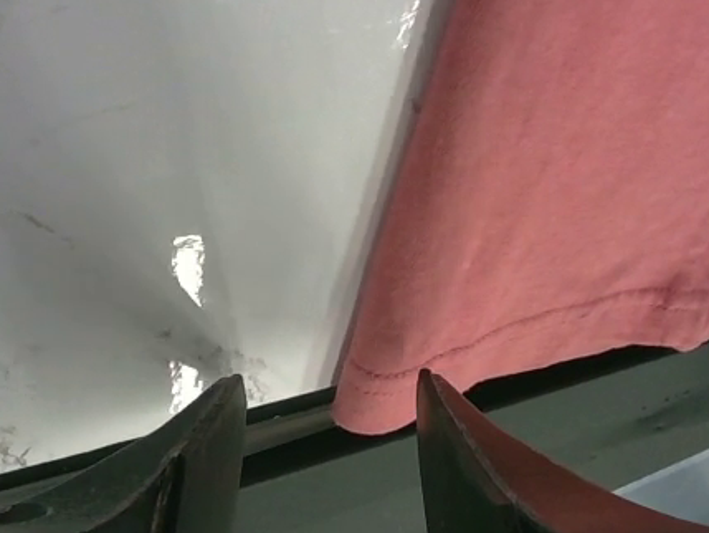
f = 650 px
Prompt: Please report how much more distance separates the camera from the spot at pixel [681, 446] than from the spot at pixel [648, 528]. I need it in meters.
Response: 0.298m

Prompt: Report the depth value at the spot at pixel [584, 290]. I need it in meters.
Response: 0.196m

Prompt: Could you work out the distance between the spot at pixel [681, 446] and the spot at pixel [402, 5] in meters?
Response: 0.338m

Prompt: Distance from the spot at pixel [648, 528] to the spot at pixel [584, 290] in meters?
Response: 0.141m

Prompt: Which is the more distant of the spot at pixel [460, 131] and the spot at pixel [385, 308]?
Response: the spot at pixel [385, 308]

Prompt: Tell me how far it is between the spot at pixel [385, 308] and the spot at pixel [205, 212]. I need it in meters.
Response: 0.052m

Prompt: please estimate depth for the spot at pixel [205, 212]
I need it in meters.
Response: 0.116m

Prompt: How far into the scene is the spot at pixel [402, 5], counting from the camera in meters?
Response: 0.110m

